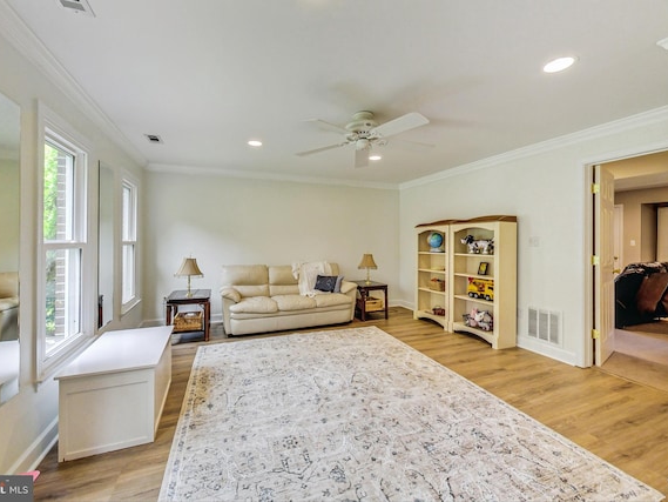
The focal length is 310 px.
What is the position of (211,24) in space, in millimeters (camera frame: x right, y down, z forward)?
(-654, -1209, 1617)

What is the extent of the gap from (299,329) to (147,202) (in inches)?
119

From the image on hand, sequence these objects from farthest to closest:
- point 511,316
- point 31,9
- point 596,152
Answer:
point 511,316
point 596,152
point 31,9

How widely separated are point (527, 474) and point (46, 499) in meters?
2.57

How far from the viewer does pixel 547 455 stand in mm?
1905

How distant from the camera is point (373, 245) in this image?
6086 mm

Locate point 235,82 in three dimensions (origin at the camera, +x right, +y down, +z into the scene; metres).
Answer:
(-0.73, -1.23, 2.22)

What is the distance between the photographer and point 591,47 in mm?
1837

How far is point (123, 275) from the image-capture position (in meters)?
3.88

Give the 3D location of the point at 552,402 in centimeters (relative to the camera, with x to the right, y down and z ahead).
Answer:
(179, 124, 255)

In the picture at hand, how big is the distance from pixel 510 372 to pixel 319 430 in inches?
84.2

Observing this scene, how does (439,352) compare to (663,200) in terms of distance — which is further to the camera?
(663,200)

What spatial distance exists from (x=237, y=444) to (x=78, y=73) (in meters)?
2.75

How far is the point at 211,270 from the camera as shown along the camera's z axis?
194 inches

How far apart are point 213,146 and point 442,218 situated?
12.1 ft

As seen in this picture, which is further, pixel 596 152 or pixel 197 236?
pixel 197 236

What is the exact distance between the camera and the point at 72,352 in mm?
2365

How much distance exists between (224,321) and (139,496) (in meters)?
2.81

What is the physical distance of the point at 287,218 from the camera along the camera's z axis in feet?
17.7

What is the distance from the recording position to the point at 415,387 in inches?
108

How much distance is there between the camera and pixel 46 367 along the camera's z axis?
198 centimetres

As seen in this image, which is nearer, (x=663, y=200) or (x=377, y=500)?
(x=377, y=500)

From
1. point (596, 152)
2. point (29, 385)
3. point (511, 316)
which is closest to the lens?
point (29, 385)
